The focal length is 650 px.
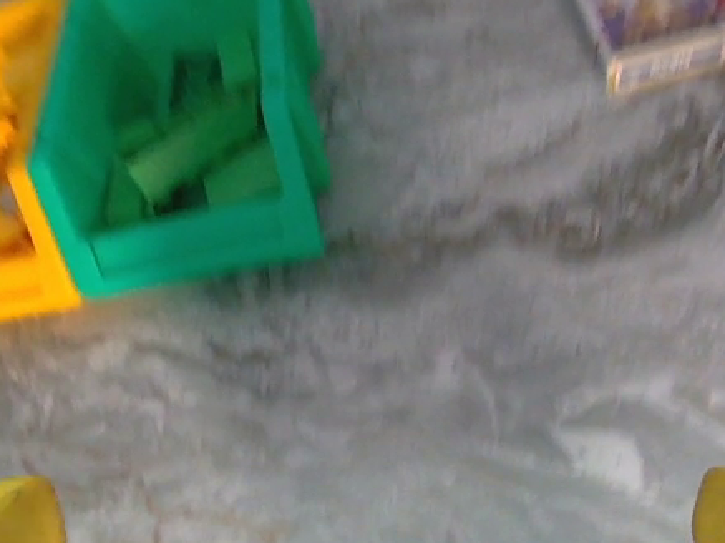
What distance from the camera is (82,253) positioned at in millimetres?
298

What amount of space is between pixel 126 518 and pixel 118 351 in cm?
8.3

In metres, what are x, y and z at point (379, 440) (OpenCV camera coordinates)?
(0.007, 0.070, 0.269)

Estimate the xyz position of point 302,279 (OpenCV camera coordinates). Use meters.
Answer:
(-0.029, 0.004, 0.316)

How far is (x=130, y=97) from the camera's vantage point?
0.366 m

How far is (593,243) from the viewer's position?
11.17 inches

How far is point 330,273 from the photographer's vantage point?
0.314m

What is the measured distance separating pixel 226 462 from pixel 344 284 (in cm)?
9.5

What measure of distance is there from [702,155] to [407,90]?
0.154m

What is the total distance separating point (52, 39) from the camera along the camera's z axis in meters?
0.333

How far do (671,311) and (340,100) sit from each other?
0.207 metres

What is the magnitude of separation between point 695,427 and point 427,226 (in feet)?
0.467

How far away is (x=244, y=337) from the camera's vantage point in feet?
1.017

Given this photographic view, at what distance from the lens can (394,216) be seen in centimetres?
31.9

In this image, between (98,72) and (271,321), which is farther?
(98,72)

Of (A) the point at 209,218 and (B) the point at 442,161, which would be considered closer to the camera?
(A) the point at 209,218

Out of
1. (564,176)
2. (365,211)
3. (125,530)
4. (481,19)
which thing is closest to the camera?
(125,530)

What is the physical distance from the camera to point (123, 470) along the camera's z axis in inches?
11.58

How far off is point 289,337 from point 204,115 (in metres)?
0.116

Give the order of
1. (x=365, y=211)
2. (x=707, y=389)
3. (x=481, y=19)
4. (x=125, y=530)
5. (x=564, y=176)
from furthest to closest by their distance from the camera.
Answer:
(x=481, y=19)
(x=365, y=211)
(x=564, y=176)
(x=125, y=530)
(x=707, y=389)

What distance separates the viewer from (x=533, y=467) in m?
0.247

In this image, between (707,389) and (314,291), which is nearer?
(707,389)

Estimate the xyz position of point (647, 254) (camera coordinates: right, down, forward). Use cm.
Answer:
(12.2, -0.7, 27.5)
